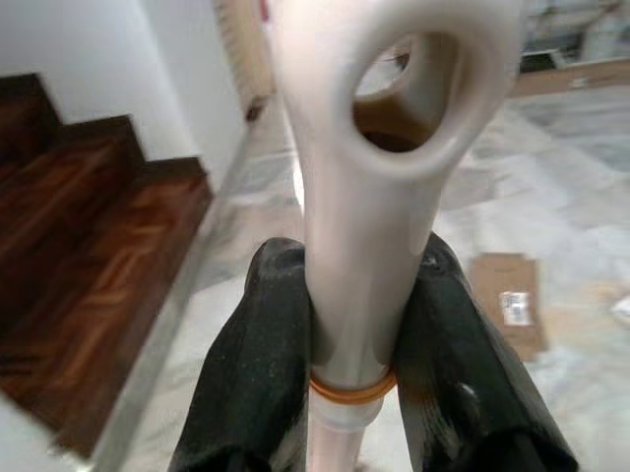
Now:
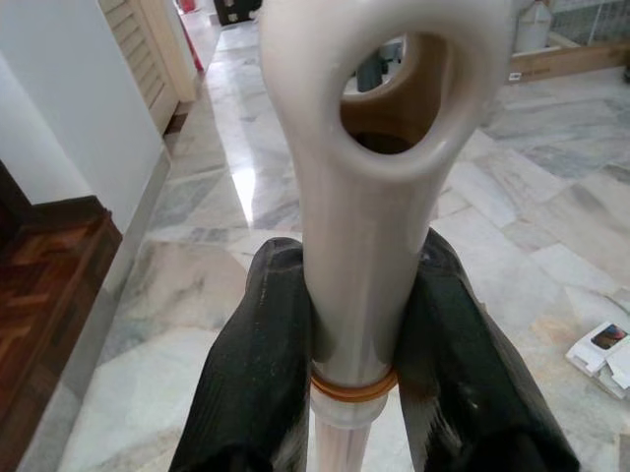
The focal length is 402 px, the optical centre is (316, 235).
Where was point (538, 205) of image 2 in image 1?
[594, 192]
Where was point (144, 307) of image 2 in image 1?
[230, 253]
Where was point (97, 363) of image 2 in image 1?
[194, 290]
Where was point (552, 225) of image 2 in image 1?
[607, 209]
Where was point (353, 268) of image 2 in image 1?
moved
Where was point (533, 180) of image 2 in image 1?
[590, 172]
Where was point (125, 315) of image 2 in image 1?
[214, 257]
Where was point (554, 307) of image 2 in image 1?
[604, 274]
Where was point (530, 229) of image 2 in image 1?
[584, 211]
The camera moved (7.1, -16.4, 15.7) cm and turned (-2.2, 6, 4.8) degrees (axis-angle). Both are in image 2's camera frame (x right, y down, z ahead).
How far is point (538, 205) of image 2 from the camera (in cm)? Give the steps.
In image 1: (594, 192)
Lens distortion: small
With the camera's turn undone = (594, 192) rotated by (2.2, -6, -4.8) degrees = (532, 159)
Disparity in y = 159 − 205 = -46 px
Pixels from centre = 159 − 235 = -76 px
Depth = (focal length × move down − pixels from centre × move ahead) / disparity = (402 × (-16.4) − (-76) × 15.7) / (-46) = (-6592.8 − (-1193.2)) / (-46) = -5399.6 / (-46) = 117.4 cm
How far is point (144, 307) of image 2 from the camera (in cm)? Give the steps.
In image 1: (230, 253)
Lens distortion: small
With the camera's turn undone = (230, 253) rotated by (2.2, -6, -4.8) degrees = (186, 247)
Disparity in y = 247 − 307 = -60 px
Pixels from centre = 247 − 235 = 12 px
Depth = (focal length × move down − pixels from centre × move ahead) / disparity = (402 × (-16.4) − 12 × 15.7) / (-60) = (-6592.8 − 188.4) / (-60) = -6781.2 / (-60) = 113.0 cm
